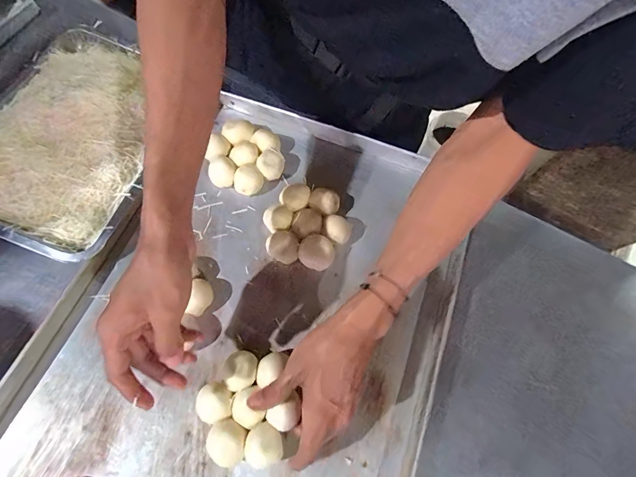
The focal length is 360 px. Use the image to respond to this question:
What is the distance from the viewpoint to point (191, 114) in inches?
12.80

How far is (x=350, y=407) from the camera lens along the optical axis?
33.7 cm

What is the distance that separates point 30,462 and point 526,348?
1.951 feet

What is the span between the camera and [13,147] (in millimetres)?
440

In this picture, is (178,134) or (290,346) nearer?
(178,134)

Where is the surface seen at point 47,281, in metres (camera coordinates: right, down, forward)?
(-0.345, 0.054, 0.442)

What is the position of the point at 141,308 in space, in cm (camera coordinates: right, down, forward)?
(-14.4, 5.7, 28.7)

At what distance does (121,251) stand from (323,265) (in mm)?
271

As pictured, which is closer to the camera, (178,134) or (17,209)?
(178,134)

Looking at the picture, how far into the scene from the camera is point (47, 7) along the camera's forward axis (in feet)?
2.067

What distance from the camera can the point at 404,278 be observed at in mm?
346

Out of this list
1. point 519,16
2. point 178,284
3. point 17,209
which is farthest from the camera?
point 17,209

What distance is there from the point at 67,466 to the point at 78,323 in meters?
0.150

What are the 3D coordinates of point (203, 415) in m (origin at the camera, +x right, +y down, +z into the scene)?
(-0.127, 0.194, 0.393)

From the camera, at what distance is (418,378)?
1.437 ft

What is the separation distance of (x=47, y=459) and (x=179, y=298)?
26.5 cm

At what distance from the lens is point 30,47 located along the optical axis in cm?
62.0

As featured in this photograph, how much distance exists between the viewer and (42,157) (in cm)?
44.4

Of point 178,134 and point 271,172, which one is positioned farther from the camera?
point 271,172

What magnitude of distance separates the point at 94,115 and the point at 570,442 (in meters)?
0.729

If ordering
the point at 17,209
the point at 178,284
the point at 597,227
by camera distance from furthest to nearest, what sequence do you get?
the point at 597,227 → the point at 17,209 → the point at 178,284

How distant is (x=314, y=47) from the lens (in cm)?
40.8

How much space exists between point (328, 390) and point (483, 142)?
0.920ft
